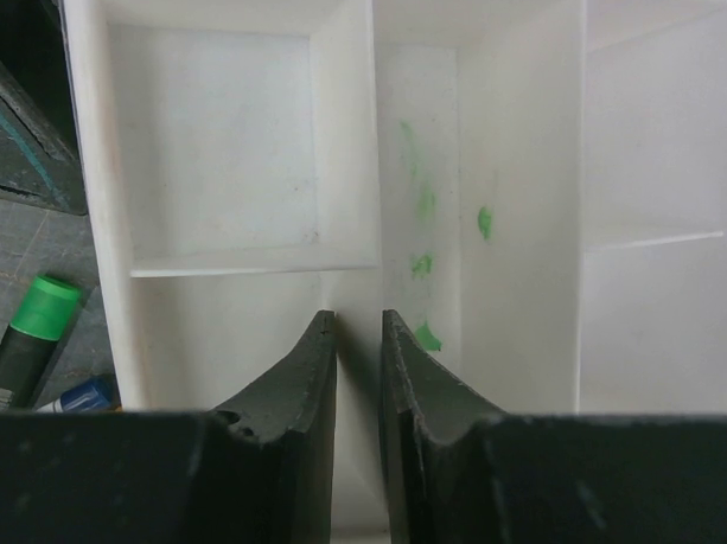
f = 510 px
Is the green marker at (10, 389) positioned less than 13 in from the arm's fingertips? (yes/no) yes
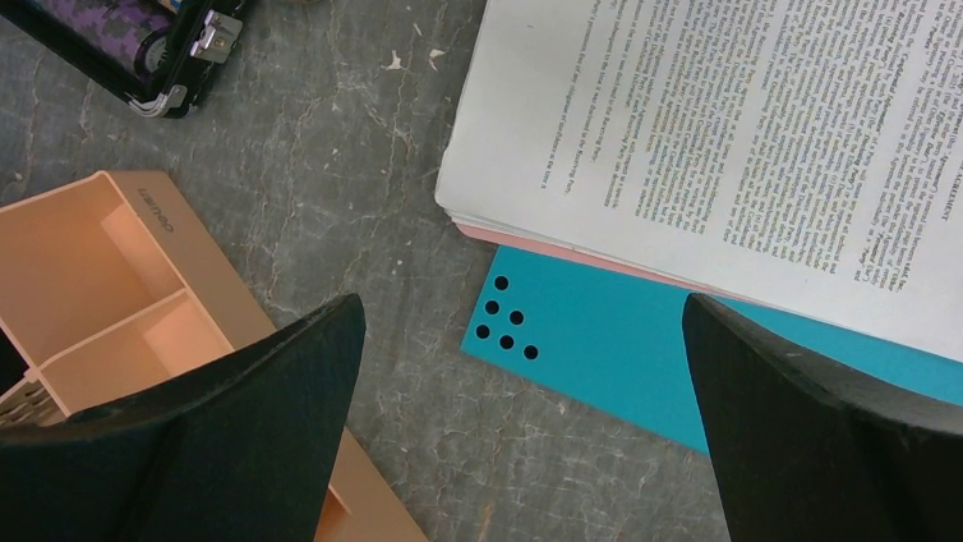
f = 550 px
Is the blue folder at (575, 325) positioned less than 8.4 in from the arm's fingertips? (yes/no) yes
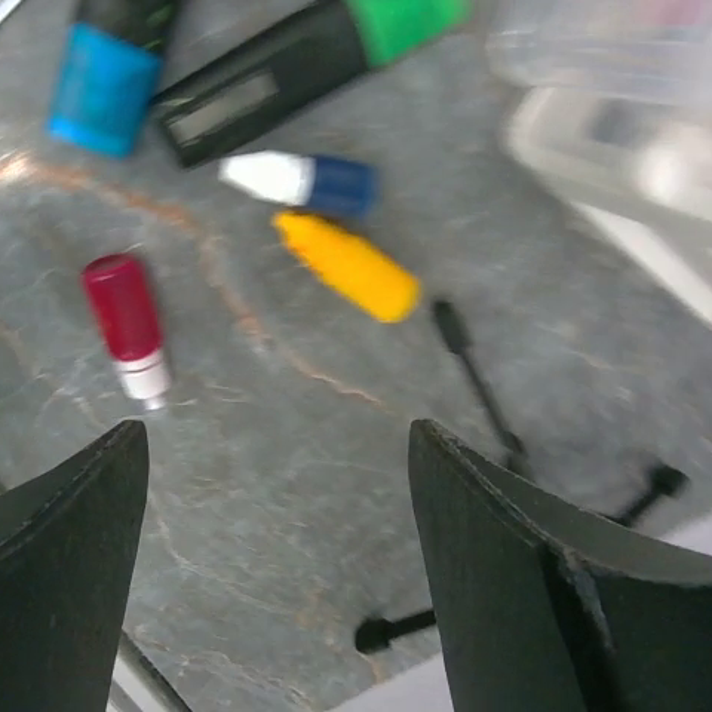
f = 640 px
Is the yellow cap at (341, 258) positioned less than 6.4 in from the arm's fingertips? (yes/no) yes
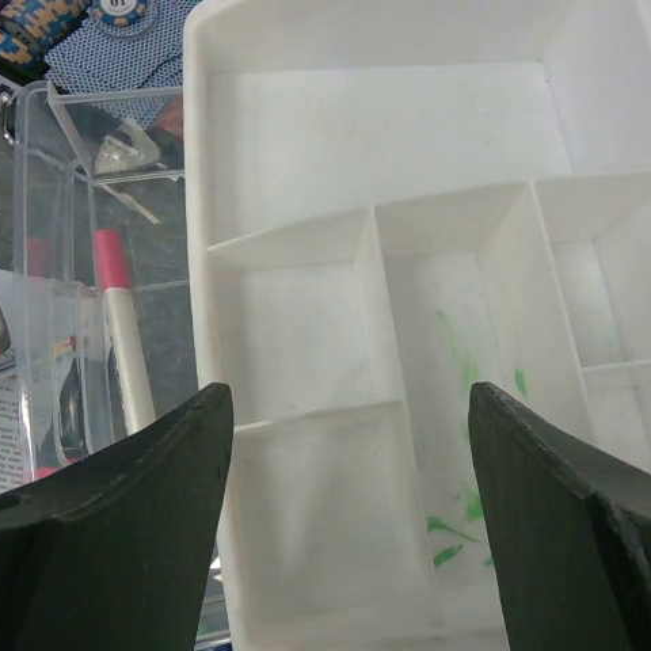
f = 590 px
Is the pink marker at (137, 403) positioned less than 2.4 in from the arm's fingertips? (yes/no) no
